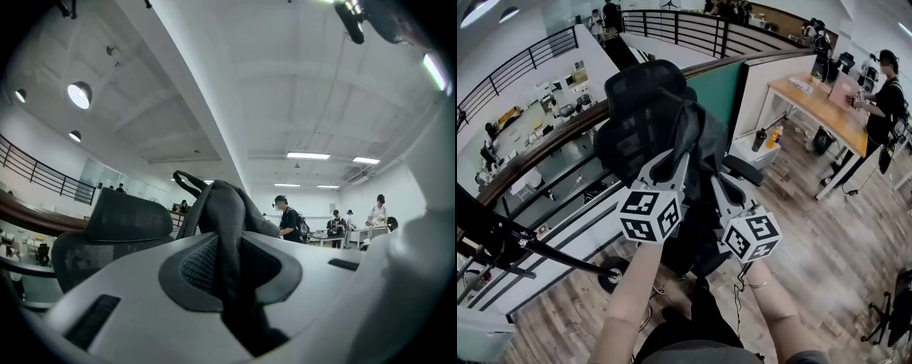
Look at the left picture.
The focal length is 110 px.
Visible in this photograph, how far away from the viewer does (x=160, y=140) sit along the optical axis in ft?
12.265

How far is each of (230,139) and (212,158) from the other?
2.853m

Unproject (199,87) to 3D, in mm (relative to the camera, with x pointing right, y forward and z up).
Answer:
(-242, 764, 824)

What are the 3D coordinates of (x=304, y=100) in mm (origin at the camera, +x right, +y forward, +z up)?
(1758, 1794, 1800)

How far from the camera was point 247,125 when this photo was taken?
110.01 inches

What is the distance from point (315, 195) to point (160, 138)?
829.4 cm

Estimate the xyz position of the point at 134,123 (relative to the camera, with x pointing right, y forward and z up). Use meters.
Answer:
(-3.301, 2.876, 2.047)

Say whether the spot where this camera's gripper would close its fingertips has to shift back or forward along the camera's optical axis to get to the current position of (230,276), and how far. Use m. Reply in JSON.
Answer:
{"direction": "back", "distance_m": 0.026}

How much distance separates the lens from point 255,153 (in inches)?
155.47

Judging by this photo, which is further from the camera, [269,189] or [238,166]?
[269,189]

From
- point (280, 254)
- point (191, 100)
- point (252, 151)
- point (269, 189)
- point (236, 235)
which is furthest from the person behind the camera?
point (269, 189)

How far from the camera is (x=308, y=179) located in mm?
4925

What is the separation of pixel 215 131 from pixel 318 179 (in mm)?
6249

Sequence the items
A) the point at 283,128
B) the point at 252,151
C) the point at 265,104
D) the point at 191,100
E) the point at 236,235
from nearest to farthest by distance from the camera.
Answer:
the point at 236,235, the point at 191,100, the point at 265,104, the point at 283,128, the point at 252,151

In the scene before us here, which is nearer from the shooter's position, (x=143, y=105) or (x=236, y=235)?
(x=236, y=235)

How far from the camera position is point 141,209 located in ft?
1.145

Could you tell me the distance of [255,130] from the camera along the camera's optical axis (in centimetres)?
293.8

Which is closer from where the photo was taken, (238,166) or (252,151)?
(238,166)

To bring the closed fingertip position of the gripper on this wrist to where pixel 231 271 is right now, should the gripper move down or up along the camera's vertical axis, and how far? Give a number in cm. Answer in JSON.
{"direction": "down", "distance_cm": 3.6}

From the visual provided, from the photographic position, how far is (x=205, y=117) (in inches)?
42.84

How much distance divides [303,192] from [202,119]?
21.570ft

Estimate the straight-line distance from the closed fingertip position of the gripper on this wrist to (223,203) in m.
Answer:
0.031

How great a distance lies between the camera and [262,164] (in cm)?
438.5

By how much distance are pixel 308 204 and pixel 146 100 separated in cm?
838.9

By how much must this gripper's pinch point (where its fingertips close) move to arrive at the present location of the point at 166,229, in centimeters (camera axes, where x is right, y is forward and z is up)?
(-27.3, 30.5, -16.4)

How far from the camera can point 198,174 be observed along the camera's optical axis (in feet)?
19.769

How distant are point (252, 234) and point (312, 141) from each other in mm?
4086
